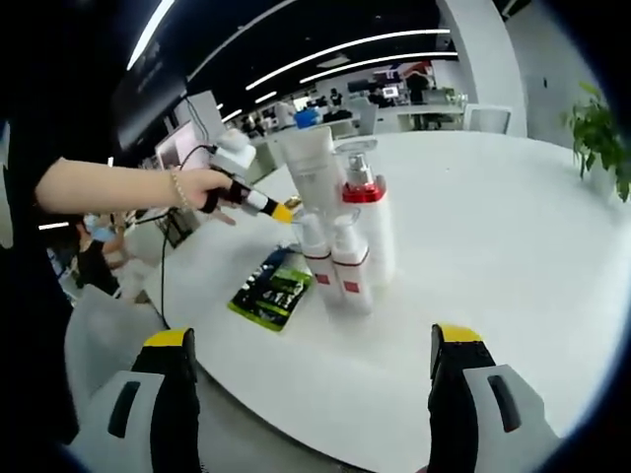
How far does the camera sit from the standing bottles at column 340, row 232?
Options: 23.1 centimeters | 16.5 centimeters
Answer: 16.5 centimeters
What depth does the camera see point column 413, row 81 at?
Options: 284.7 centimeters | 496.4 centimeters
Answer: 284.7 centimeters
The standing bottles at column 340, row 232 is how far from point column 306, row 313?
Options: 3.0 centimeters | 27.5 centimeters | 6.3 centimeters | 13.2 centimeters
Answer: 13.2 centimeters
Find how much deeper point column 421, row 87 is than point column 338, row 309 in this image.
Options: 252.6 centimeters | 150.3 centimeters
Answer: 252.6 centimeters
